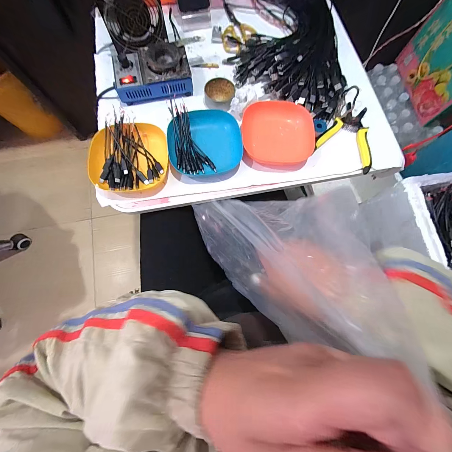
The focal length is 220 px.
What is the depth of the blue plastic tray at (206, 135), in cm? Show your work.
Edges: (166, 142), (242, 142)
Actual size ≈ 14.6 cm
Size in the image = 242 - 166 = 76 px
Depth = focal length * actual size / size in the image = 220 * 14.6 / 76 = 42.3 cm
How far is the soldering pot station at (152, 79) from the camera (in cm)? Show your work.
Edges: (114, 79), (190, 66)
Actual size ≈ 15.6 cm
Size in the image = sqrt((190 - 114)^2 + (79 - 66)^2) = 77 px
Depth = focal length * actual size / size in the image = 220 * 15.6 / 77 = 44.6 cm
